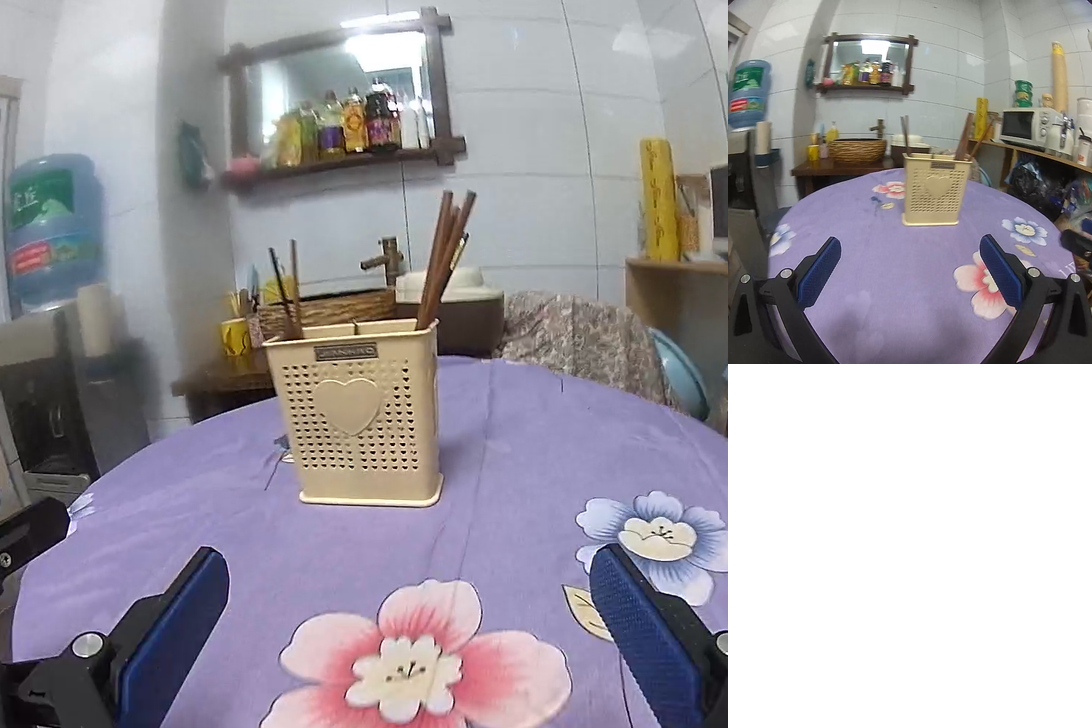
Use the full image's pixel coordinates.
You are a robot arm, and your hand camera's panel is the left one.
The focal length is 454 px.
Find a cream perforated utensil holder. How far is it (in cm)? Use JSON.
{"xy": [362, 420], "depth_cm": 37.2}
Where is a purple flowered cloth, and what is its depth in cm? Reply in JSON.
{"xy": [526, 461], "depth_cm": 45.2}
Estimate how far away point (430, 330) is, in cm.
34.1
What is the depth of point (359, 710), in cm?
20.1
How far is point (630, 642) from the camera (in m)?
0.09
